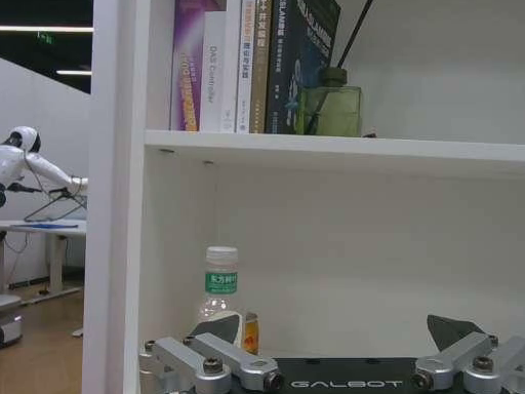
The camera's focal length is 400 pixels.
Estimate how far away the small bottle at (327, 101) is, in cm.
57.0
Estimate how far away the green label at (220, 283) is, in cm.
49.0
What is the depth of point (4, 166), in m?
2.543
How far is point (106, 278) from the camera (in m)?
0.779
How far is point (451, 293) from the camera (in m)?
0.684
